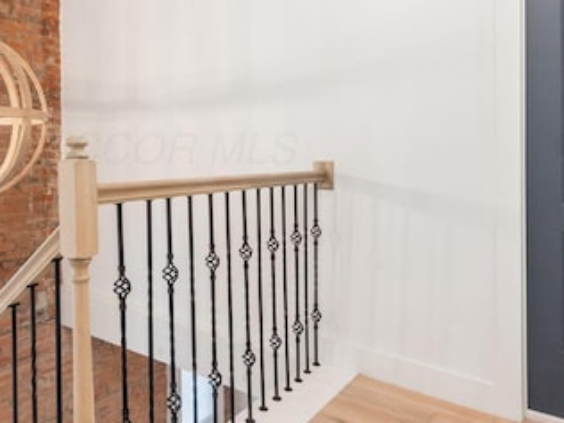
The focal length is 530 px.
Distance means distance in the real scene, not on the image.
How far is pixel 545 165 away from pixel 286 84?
1.26m

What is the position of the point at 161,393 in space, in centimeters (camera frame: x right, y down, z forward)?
(-111, 161, 482)

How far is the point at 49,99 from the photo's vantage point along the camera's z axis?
3.99 meters

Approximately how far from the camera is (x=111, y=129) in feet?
12.3

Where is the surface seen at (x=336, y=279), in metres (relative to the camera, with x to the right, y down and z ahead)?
(0.25, 0.33, 2.87)

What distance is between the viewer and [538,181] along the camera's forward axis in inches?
97.3

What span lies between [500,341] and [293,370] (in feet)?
3.34

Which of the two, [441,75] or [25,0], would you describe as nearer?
[441,75]

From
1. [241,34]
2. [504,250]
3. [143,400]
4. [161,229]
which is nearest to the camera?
[504,250]

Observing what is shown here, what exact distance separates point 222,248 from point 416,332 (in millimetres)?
1230

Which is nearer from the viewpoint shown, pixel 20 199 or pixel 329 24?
pixel 329 24

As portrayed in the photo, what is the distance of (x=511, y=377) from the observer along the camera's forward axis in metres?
2.50

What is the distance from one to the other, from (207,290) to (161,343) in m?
0.71

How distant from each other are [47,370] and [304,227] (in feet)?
9.42

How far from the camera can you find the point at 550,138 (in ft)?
7.92

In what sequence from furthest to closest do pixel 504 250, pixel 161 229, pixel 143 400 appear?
1. pixel 143 400
2. pixel 161 229
3. pixel 504 250

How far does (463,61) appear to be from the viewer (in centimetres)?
244

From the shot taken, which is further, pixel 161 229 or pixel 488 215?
pixel 161 229

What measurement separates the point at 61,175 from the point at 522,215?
1880mm

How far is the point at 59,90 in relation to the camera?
13.2 feet

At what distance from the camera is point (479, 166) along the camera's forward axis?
8.08 ft

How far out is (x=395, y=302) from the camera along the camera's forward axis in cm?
272

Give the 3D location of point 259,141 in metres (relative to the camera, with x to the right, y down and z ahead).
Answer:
(-0.14, -0.41, 3.05)
